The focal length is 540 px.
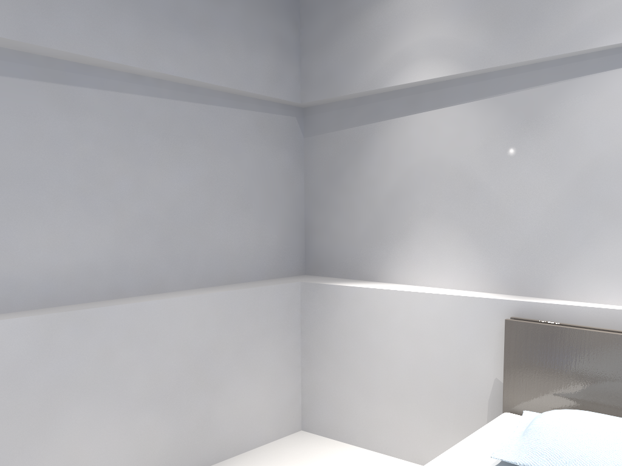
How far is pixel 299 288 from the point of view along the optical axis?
3207 mm

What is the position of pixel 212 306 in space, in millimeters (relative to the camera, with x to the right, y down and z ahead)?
(-507, 382, 2786)

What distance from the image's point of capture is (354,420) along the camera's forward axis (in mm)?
3018

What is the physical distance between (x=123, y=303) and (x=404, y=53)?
6.31 ft

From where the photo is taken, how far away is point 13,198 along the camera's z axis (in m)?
2.26

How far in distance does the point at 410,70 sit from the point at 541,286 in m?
1.29

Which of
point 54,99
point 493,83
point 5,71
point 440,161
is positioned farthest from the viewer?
point 440,161

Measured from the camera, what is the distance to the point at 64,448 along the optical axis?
2.28 metres

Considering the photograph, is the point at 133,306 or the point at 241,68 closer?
the point at 133,306

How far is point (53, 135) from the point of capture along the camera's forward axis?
2.37 metres

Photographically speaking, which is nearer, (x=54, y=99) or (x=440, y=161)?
(x=54, y=99)

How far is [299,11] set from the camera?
3.37 meters

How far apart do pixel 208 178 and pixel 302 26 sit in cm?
118

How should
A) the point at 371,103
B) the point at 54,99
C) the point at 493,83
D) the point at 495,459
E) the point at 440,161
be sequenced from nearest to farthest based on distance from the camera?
the point at 495,459 → the point at 54,99 → the point at 493,83 → the point at 440,161 → the point at 371,103

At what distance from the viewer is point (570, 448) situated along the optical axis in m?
1.77

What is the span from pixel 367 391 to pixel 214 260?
1.11 metres

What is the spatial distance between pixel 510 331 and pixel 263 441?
151 cm

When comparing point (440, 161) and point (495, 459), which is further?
point (440, 161)

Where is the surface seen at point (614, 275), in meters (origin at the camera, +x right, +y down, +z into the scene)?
(1.31, 0.18, 2.32)

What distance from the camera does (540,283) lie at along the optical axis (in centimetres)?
253

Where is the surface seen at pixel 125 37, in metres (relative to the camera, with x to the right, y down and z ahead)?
(-0.86, -0.90, 2.48)

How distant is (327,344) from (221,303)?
69 cm

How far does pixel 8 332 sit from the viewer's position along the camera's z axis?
212 cm
